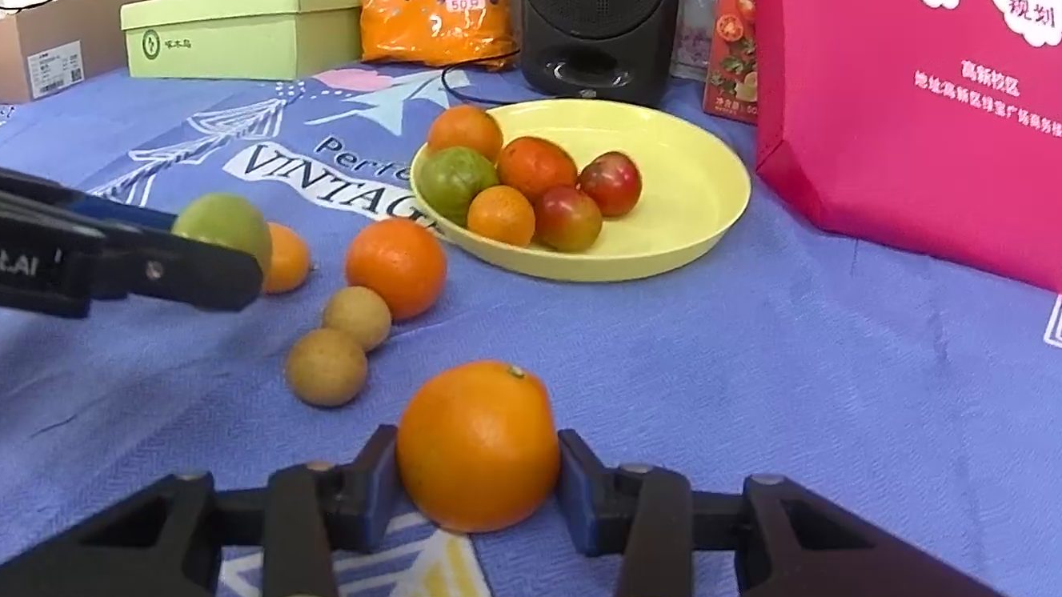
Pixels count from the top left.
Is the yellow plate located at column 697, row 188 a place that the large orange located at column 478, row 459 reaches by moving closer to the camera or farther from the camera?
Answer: Farther.
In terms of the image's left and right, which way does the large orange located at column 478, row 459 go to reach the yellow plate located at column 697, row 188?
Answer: Right.
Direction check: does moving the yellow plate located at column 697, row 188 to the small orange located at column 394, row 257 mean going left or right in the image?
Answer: Left.
